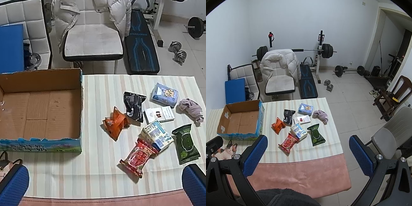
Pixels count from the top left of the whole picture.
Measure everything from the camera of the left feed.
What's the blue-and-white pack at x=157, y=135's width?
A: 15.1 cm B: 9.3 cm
B
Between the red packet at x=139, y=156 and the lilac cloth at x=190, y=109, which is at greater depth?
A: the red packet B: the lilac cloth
B
